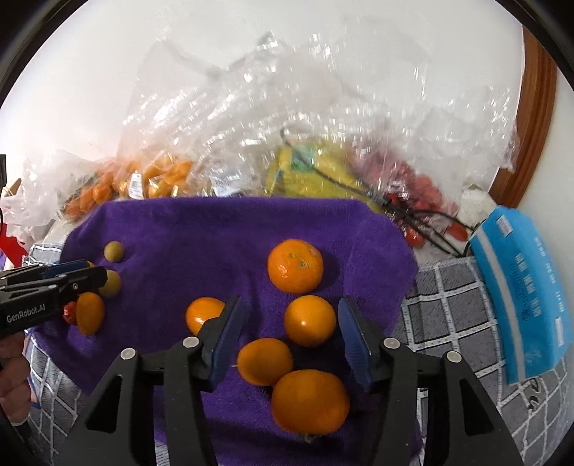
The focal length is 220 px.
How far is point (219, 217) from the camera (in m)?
0.207
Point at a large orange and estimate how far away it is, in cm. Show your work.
Location: (293, 262)
Opposite edges: (267, 266), (323, 266)
Size in the image = 323 - 267 = 56 px
Physical size ≈ 4.1 cm
Distance from the camera = focal length · physical size / size in the image = 220 · 4.1 / 56 = 16.1 cm
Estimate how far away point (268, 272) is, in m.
0.182
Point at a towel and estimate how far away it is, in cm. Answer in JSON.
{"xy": [188, 250], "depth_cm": 20.3}
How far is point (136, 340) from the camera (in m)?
0.140
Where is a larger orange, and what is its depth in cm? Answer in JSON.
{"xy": [204, 309], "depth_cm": 13.5}
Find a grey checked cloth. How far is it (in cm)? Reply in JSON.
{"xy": [447, 308], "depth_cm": 14.7}
